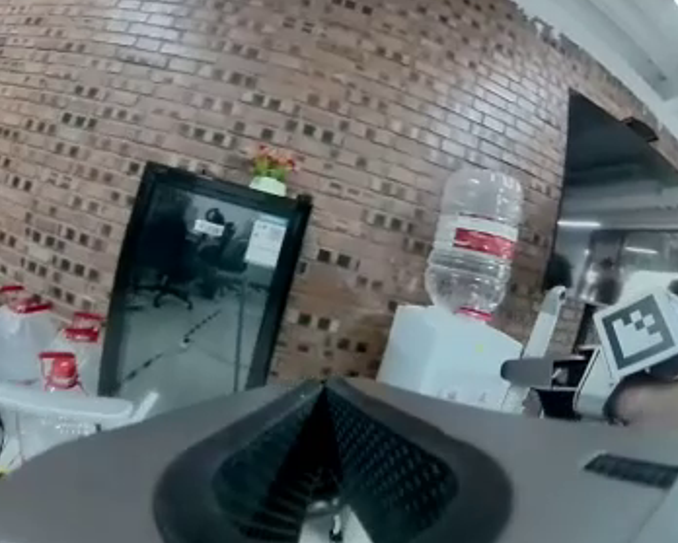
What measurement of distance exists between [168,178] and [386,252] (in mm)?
816

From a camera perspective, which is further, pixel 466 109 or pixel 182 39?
pixel 466 109

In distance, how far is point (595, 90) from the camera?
4.167 ft

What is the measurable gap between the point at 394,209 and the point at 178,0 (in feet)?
4.272

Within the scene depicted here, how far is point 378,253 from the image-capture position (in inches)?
44.87

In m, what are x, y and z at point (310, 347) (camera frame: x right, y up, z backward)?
(-0.109, -0.299, -1.145)

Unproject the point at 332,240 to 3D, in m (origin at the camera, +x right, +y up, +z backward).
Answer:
(-0.025, 0.117, -1.098)

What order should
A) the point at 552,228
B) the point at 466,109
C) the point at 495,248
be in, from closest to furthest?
the point at 495,248
the point at 466,109
the point at 552,228

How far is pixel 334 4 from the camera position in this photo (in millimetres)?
948

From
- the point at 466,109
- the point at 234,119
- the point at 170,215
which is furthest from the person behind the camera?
the point at 466,109

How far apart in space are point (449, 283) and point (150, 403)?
0.868m

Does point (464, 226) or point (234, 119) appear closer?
point (464, 226)

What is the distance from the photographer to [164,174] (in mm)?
568

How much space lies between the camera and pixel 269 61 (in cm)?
94.8

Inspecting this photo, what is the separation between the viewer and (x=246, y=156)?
3.255 feet

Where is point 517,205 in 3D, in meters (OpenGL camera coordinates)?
(0.560, 0.194, -0.824)

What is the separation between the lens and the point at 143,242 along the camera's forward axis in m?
0.579

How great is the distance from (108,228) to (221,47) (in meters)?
0.840

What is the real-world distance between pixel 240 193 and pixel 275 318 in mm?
288

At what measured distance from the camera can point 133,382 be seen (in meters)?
0.616

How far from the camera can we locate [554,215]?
129.1 cm

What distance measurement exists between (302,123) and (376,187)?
14.94 inches

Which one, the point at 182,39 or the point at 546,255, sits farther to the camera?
the point at 546,255
